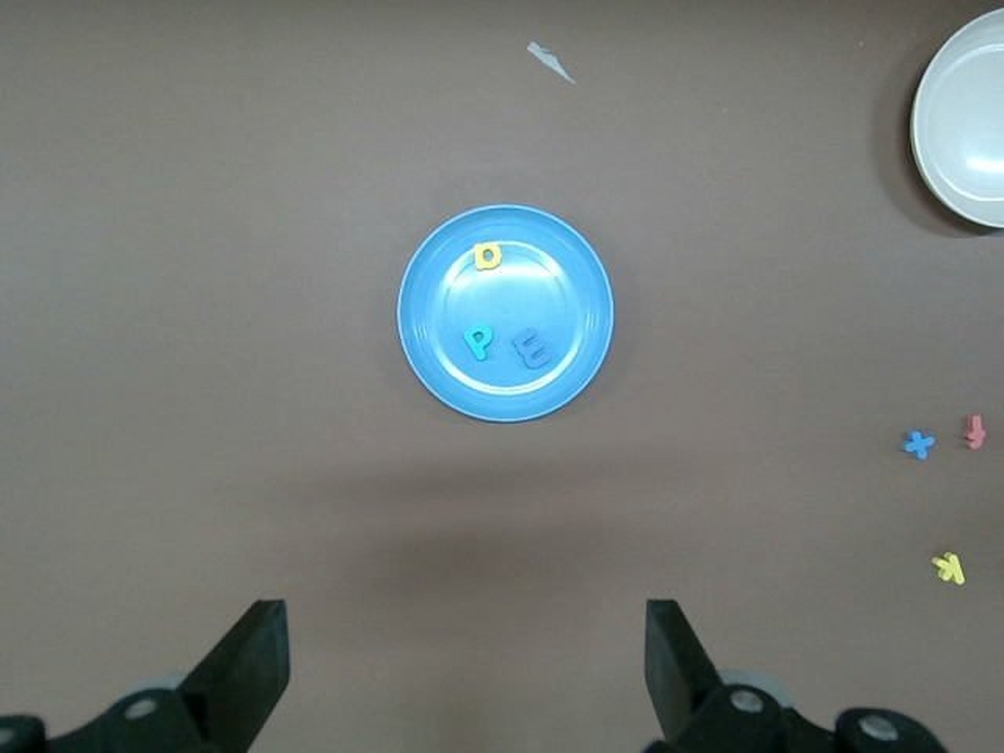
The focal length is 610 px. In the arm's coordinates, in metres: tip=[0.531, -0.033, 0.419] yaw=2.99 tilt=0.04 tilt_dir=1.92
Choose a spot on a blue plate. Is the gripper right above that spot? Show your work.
Blue plate: pixel (507, 298)
Spot straight below the gripper: (487, 394)
Offset right in the picture ≈ 0.021 m
Offset up in the picture ≈ 0.089 m
Picture right, in the arm's axes = (cos(yaw), sin(yaw)) = (cos(2.99), sin(2.99)) = (-0.989, 0.151)
Picture up, in the arm's axes = (-sin(yaw), cos(yaw)) = (-0.151, -0.989)
Move = offset right · picture right + offset up · picture up = 0.021 · (-0.989, 0.151) + 0.089 · (-0.151, -0.989) = (-0.034, -0.085) m
Goal = tip + move = (0.531, -0.033) + (-0.034, -0.085) = (0.497, -0.118) m
Length of the move = √((-0.034)² + (-0.085)²) = 0.092 m
Lined up (within 0.02 m)? 0.092 ≥ 0.02, so no
